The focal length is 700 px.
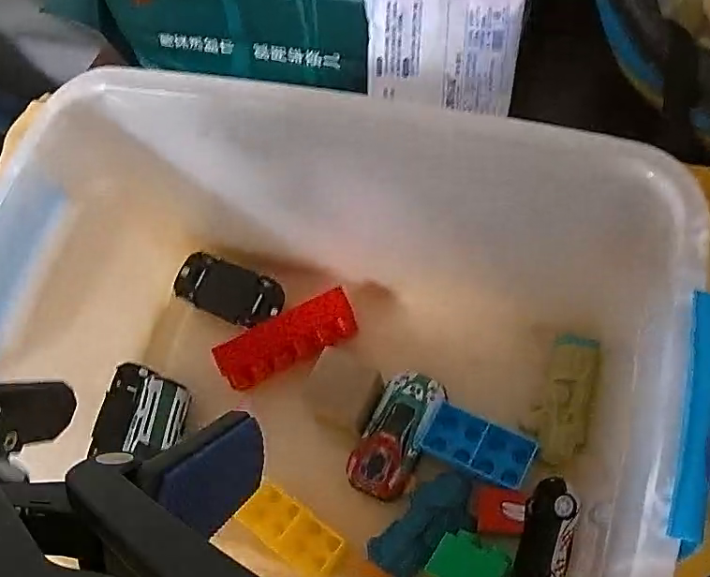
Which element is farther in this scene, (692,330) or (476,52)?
(476,52)

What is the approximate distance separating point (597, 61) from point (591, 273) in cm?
19.2

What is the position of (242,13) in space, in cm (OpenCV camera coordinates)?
(-7.2, -16.1, 39.0)

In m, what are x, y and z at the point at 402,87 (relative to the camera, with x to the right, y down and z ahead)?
(0.023, -0.103, 0.350)

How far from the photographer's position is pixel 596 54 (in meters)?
0.409

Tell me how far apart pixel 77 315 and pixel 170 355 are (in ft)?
0.227

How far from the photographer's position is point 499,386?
338 millimetres

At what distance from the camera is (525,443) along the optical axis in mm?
304

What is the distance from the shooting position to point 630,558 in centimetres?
17.3

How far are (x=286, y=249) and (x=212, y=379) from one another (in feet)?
0.262

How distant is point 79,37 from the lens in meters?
0.839

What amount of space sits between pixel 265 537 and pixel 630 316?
0.640 feet

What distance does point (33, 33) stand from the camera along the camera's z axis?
862 millimetres

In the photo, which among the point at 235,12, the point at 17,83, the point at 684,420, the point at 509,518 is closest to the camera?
the point at 684,420

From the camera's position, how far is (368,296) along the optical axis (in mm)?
367

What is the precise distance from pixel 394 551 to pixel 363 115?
18.3cm

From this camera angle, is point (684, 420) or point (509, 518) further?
point (509, 518)

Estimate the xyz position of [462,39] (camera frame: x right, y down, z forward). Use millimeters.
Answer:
(51, -124, 331)

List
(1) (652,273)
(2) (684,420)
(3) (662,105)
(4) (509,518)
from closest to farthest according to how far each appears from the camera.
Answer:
(2) (684,420) < (1) (652,273) < (4) (509,518) < (3) (662,105)

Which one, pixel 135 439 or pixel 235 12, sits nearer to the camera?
pixel 135 439

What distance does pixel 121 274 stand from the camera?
1.157 ft

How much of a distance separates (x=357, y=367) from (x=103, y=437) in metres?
0.138

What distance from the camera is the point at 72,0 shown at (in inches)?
18.08
